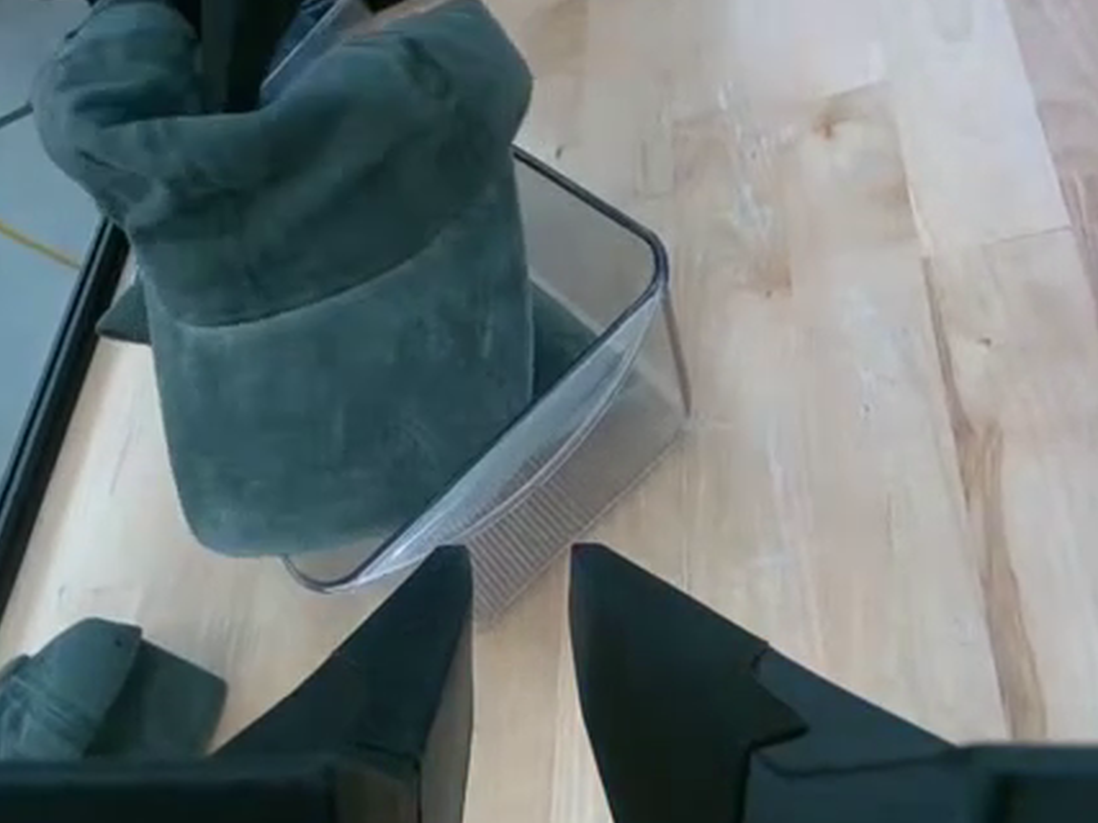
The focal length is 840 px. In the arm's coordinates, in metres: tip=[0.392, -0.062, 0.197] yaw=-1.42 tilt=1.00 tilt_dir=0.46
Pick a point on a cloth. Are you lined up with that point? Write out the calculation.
Cloth: pixel (106, 700)
Where the gripper would land if lowered straight down: (741, 803)
Offset right in the image ≈ -0.238 m
Offset up in the image ≈ 0.049 m
Image right, in the arm's axes = (cos(yaw), sin(yaw)) = (cos(-1.42), sin(-1.42)) = (0.150, -0.989)
Image up, in the arm's axes = (-sin(yaw), cos(yaw)) = (0.989, 0.150)
Move = offset right · image right + offset up · image up = -0.238 · (0.150, -0.989) + 0.049 · (0.989, 0.150) = (0.013, 0.243) m
New position = tip + move = (0.392, -0.062) + (0.013, 0.243) = (0.405, 0.181) m
Length of the move = √(0.013² + 0.243²) = 0.243 m
Lined up (within 0.02 m)? 0.243 ≥ 0.02, so no
